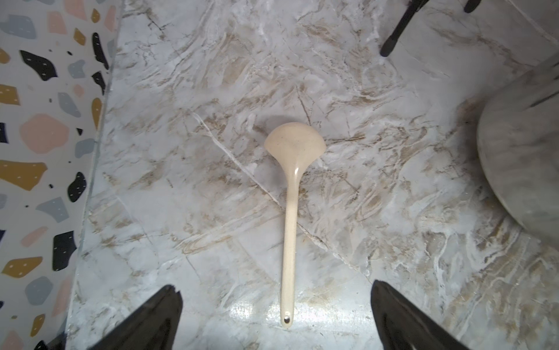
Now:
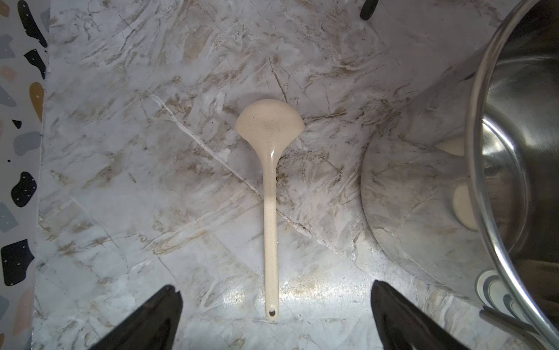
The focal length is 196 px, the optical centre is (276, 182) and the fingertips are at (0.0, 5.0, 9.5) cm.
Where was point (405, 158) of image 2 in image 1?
[419, 181]
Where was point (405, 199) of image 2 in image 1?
[418, 219]
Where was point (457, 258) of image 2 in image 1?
[471, 279]
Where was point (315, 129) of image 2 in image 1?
[335, 150]
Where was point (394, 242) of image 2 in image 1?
[408, 261]
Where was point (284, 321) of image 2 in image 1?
[298, 329]
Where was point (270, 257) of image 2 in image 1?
[287, 266]
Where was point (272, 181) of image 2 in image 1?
[294, 194]
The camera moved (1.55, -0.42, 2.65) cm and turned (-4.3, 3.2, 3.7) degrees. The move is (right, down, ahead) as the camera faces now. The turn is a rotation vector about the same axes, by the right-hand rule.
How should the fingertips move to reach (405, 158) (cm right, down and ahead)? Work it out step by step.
Same point in image 1: (419, 181)
Lens distortion: small
Corrected for the turn = (419, 181) rotated by (4.3, -3.2, -3.7) degrees = (403, 158)
Disparity in x = 403 − 405 = -2 px, too small to triangulate
Depth by eye ≈ 18.5 cm
Right of the camera ≈ 12.2 cm
Down from the camera ≈ -2.1 cm
From the fingertips = (right, down, depth) − fingertips = (12.2, -2.1, 18.5) − (0.0, 5.0, 9.5) = (12.2, -7.1, 9.0) cm
Would closing now pinch that exact spot? no
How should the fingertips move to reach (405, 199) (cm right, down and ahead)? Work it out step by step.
Same point in image 1: (418, 219)
Lens distortion: small
Corrected for the turn = (418, 219) rotated by (4.3, -3.2, -3.7) degrees = (402, 194)
Disparity in y = 194 − 199 = -5 px, too small to triangulate
Depth by eye ≈ 18.6 cm
Right of the camera = (x − centre x) × depth / focal length = (405 − 276) × 18.6 / 196 = 12.2 cm
Down from the camera = (y − centre y) × depth / focal length = (199 − 182) × 18.6 / 196 = 1.6 cm
From the fingertips = (right, down, depth) − fingertips = (12.2, 1.6, 18.6) − (0.0, 5.0, 9.5) = (12.2, -3.4, 9.1) cm
Would closing now pinch that exact spot? no
